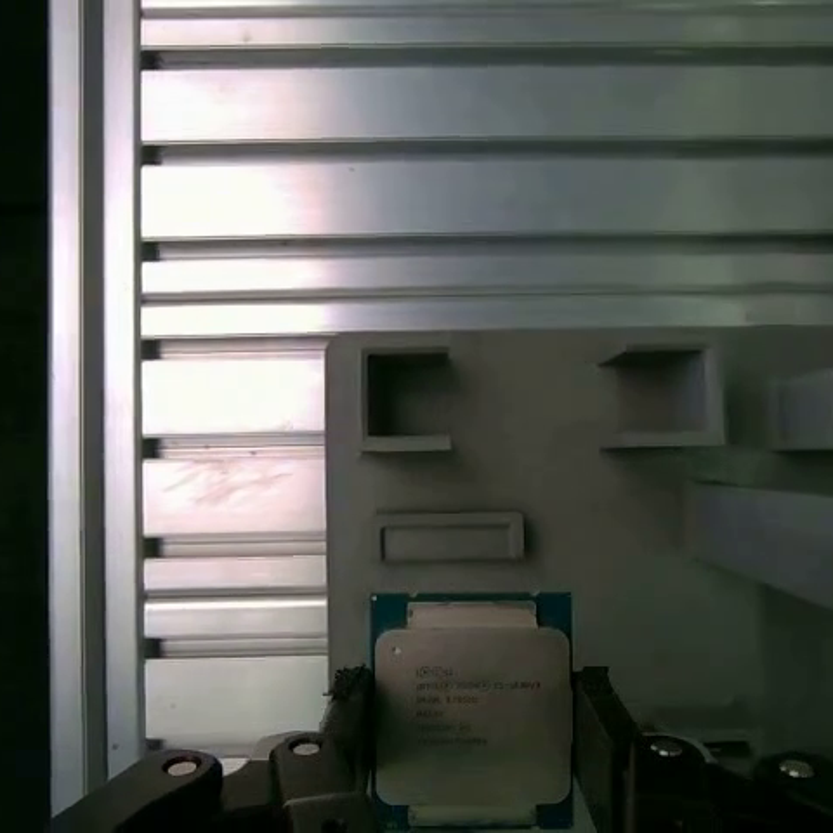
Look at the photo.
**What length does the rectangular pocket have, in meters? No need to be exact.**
0.05

